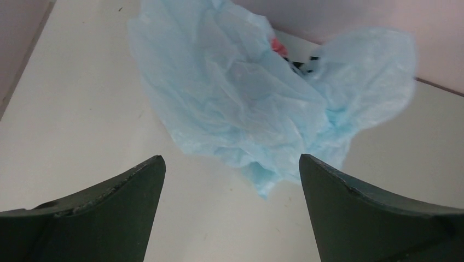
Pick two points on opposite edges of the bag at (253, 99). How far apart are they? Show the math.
Real span ≈ 20.3 cm
Edge pixels: (142, 80), (380, 122)
Span in pixels = sqrt((380 - 142)^2 + (122 - 80)^2) = 242 px
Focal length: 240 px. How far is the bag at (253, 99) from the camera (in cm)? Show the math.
Distance from the camera = focal length * real span / span in pixels = 240 * 20.3 / 242 = 20.1 cm
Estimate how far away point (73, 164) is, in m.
0.294
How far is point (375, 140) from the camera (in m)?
0.308
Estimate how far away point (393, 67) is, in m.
0.166
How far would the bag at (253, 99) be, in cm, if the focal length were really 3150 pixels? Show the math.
Distance from the camera = focal length * real span / span in pixels = 3150 * 20.3 / 242 = 264.2 cm
